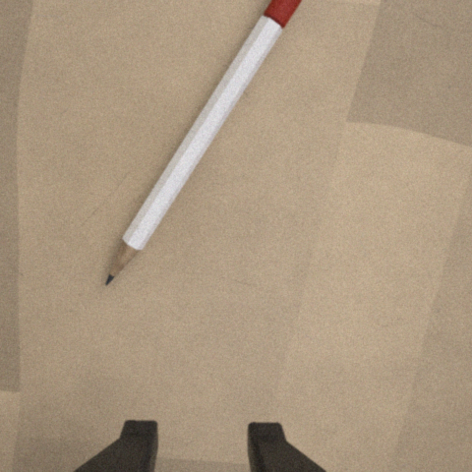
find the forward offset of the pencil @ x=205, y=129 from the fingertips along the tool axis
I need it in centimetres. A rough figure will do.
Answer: 4
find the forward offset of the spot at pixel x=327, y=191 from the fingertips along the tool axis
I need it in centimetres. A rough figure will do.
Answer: 6
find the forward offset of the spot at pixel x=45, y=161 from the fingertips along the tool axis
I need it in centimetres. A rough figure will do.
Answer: 5
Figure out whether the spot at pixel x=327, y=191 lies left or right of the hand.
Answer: right
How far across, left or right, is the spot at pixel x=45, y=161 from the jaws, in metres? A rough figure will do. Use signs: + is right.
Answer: -0.05
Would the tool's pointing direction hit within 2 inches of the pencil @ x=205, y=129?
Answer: No
